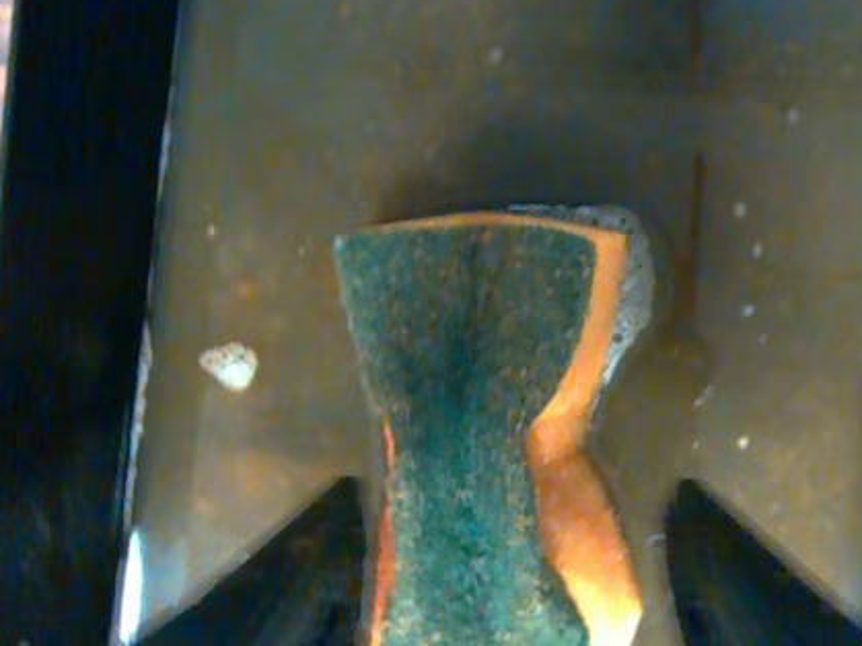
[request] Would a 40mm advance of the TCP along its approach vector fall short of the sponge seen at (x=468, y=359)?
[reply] no
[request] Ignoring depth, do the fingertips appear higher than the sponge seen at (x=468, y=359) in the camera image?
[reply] No.
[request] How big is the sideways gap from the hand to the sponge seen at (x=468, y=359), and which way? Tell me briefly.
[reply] 7mm to the left, roughly.
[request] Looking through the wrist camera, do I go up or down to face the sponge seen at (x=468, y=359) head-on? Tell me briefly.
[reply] Looks like up.
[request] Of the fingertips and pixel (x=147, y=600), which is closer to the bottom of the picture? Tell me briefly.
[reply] Pixel (x=147, y=600) is closer to the bottom edge than the fingertips.
